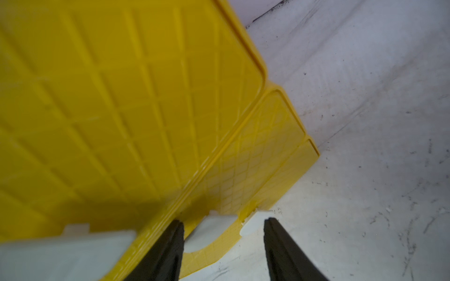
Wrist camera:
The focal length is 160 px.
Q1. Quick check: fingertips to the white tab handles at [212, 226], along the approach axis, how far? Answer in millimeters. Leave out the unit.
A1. 7

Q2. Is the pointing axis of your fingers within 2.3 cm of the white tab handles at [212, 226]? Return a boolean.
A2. True

